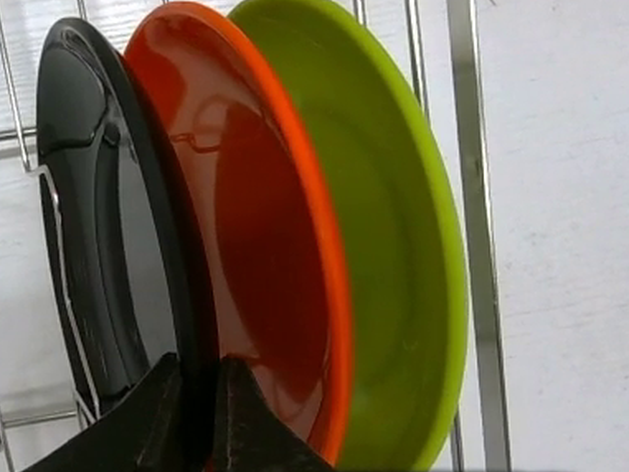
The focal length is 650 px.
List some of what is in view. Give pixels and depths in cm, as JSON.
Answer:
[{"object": "glossy orange-red plate", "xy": [256, 210], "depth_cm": 15.7}, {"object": "shallow black plate", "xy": [99, 210], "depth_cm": 18.8}, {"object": "lime green plate", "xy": [388, 210], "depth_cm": 16.6}]

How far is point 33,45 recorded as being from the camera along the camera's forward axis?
248 mm

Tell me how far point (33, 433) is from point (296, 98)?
0.188m

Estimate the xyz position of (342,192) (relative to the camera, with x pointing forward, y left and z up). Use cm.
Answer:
(17.2, -0.7, 1.1)

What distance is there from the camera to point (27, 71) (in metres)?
0.248

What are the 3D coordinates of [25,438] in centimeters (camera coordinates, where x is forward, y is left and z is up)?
(26.2, 12.5, -8.8)

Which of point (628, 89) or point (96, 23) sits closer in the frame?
point (96, 23)

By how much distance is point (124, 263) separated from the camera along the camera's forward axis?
0.187 m

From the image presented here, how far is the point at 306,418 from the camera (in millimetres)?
146

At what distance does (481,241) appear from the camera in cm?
29.8

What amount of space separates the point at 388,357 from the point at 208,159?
6.9 centimetres

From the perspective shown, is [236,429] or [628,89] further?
[628,89]

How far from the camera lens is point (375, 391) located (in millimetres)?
173

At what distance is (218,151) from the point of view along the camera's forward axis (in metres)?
0.161

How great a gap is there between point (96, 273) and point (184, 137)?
5.7 cm

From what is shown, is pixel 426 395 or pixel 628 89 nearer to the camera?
pixel 426 395

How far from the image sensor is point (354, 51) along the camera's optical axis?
0.165m

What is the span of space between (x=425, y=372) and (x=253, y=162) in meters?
0.066
